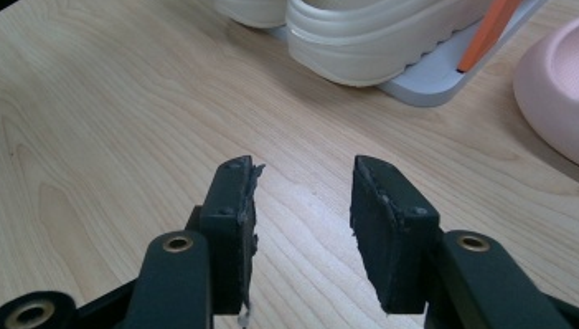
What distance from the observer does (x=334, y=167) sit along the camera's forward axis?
227 mm

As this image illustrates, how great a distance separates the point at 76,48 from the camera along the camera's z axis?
0.357 m

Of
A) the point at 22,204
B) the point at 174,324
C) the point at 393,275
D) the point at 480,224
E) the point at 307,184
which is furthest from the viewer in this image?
the point at 22,204

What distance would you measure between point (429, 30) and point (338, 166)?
10.3 cm

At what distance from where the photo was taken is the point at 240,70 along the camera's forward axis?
0.965 feet

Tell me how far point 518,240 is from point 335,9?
0.181 metres

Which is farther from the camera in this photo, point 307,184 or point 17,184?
point 17,184

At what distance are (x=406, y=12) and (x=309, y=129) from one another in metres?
0.092

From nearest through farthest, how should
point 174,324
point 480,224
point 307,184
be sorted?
point 174,324 < point 480,224 < point 307,184

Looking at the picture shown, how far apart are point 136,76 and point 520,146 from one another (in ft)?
0.974

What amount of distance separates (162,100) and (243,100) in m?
0.071

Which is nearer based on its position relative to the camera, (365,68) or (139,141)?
(365,68)

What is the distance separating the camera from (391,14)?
0.680 ft

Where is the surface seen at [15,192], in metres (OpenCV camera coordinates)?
(-0.208, 0.021, 0.262)

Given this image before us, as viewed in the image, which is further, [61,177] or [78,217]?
[61,177]

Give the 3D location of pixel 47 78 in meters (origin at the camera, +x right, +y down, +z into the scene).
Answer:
(-0.236, -0.083, 0.337)

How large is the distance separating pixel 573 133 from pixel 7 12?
22.76 inches

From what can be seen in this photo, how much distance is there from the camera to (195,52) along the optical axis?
0.319m

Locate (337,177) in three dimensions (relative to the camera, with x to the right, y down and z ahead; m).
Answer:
(0.029, 0.008, 0.223)

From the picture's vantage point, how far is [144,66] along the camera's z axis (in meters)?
0.320

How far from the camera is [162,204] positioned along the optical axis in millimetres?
234

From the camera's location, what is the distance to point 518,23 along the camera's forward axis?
260 millimetres

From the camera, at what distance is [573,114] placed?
185mm
